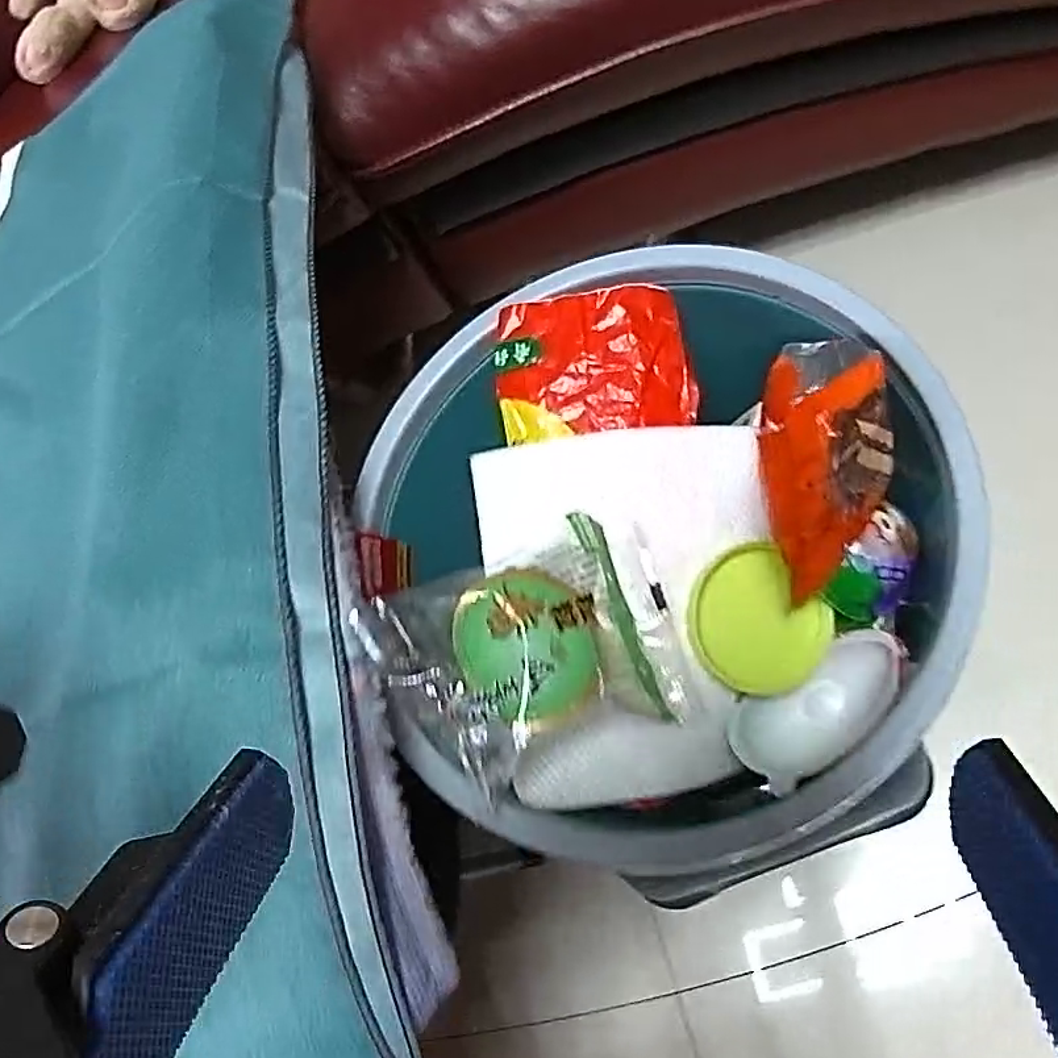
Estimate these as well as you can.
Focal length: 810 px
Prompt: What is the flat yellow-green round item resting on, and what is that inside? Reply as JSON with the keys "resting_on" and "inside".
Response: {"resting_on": "white paper", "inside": "round bin"}

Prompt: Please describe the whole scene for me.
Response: A round bin holding wrappers, white paper and plastic items stands on a shiny tiled floor. Dark red leather-like furniture is behind it, and a teal fabric with a zipper hangs down on the left. Two dark blue gripper fingers reach in from the lower edges of the view.

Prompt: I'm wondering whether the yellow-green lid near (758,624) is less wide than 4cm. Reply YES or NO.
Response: NO.

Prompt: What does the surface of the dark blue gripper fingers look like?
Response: They have a fine grid-like texture.

